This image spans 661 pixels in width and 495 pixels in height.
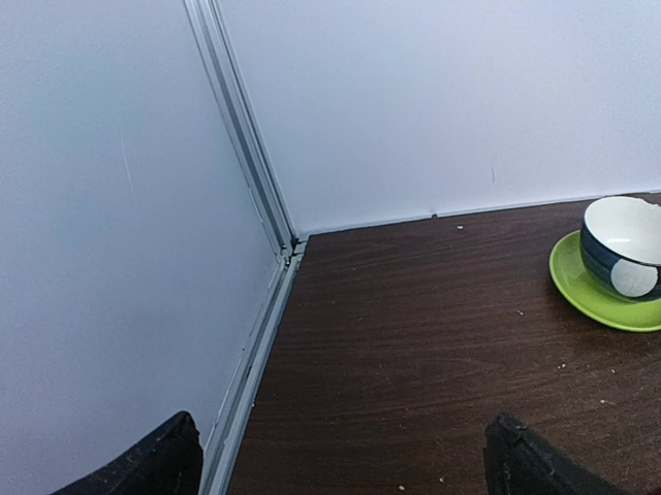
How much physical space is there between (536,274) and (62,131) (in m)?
0.418

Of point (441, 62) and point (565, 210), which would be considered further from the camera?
point (565, 210)

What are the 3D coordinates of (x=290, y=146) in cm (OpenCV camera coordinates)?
(-6.5, -14.9, 44.6)

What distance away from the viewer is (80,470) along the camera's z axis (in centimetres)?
13.6

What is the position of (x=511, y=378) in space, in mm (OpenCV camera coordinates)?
(130, 91, 229)

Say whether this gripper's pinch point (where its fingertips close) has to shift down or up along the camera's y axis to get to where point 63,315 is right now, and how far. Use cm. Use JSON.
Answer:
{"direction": "up", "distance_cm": 1.9}

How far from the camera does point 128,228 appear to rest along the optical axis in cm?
22.7

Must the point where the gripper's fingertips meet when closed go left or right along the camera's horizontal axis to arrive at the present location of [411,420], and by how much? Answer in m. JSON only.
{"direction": "right", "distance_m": 0.051}

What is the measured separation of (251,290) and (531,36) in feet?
1.522

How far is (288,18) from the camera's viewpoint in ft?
1.138

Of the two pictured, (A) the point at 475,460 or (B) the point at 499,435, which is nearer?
(B) the point at 499,435

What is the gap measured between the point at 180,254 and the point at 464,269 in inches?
10.93

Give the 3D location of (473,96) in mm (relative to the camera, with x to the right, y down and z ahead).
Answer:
(166, -200, 377)

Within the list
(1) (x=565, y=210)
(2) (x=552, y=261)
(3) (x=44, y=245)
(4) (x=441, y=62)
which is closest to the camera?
(3) (x=44, y=245)

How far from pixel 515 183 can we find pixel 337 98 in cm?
26.5

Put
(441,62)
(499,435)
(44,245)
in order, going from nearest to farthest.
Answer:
1. (499,435)
2. (44,245)
3. (441,62)

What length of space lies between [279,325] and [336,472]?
0.563 feet

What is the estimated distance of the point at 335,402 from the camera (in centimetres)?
25.5

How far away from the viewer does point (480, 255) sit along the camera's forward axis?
1.173 ft

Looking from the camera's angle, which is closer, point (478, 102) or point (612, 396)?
point (612, 396)

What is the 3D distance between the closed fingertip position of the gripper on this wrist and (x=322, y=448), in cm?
15.5

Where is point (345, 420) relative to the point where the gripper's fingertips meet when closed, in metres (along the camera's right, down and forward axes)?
(0.004, 0.068, 0.147)

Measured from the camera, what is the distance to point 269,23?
352mm

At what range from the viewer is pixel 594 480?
1.97 inches

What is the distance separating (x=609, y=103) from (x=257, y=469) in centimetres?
57.3

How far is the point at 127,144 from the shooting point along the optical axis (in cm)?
23.1

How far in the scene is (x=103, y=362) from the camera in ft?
0.598
